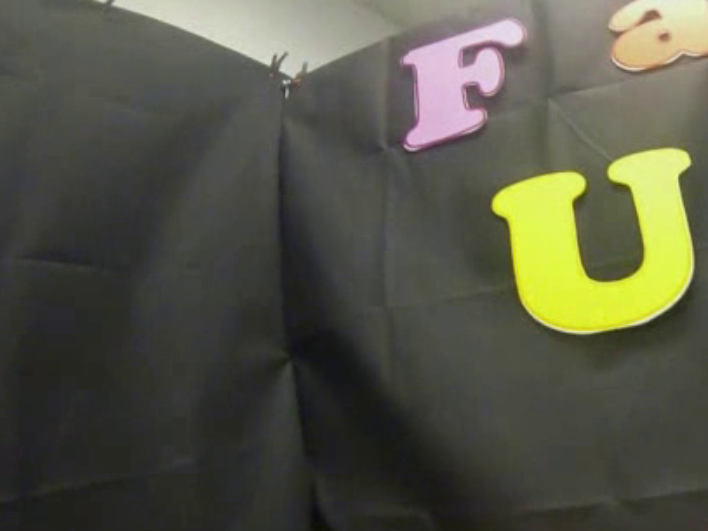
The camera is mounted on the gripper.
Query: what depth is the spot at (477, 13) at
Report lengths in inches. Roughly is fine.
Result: It's roughly 45in from the lens.
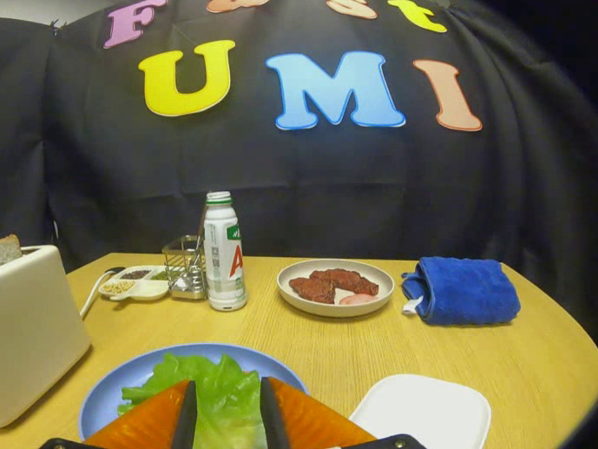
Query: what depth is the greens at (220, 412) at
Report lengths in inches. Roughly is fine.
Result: It's roughly 7in from the lens.
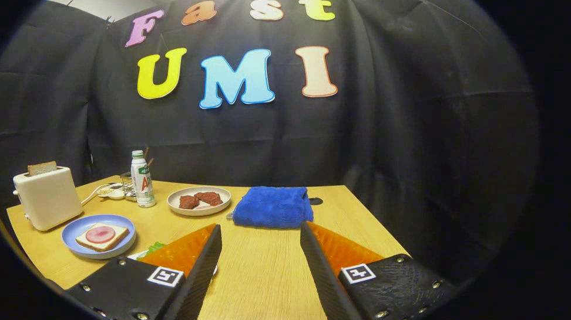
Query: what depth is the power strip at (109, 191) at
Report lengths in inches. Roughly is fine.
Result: It's roughly 20in from the lens.
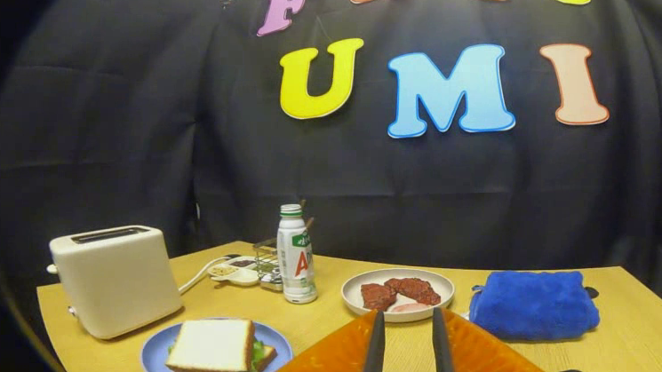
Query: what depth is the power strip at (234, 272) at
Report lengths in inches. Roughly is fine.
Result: It's roughly 25in from the lens.
